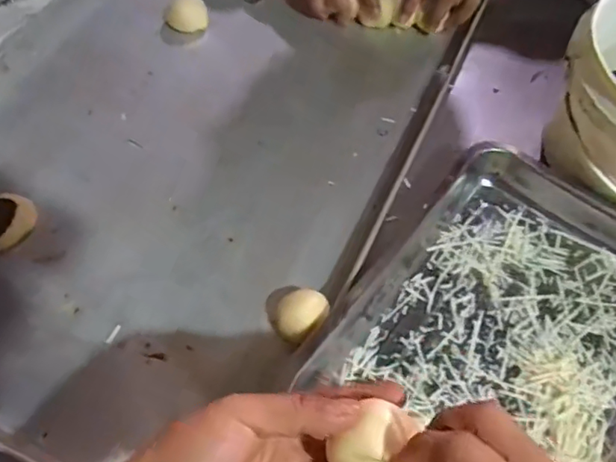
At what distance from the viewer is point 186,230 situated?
51.0 centimetres

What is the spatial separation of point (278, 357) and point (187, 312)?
89 millimetres

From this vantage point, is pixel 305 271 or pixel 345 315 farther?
pixel 305 271

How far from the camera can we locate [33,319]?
0.464 m

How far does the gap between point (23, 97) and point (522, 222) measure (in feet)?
1.725

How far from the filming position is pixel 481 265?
0.497 metres

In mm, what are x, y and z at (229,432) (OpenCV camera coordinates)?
(-35, 91, 247)

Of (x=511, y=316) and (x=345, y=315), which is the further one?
(x=511, y=316)

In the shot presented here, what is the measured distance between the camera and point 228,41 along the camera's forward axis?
644mm

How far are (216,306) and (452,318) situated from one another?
0.671ft

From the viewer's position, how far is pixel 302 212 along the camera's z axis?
0.521 m

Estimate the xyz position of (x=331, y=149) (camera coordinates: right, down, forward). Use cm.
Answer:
(2.4, -8.4, 56.2)

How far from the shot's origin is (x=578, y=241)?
511 millimetres

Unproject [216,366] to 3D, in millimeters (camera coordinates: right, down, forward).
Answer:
(-75, 111, 449)

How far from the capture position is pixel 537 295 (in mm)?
485

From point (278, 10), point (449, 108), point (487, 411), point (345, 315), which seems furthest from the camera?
point (278, 10)

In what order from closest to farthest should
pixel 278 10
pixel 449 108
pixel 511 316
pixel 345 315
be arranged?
1. pixel 345 315
2. pixel 511 316
3. pixel 449 108
4. pixel 278 10

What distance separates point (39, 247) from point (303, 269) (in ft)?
0.779

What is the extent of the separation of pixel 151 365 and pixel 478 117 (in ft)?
1.410

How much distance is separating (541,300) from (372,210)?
0.571ft

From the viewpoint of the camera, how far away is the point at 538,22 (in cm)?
66.9

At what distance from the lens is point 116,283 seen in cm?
48.2
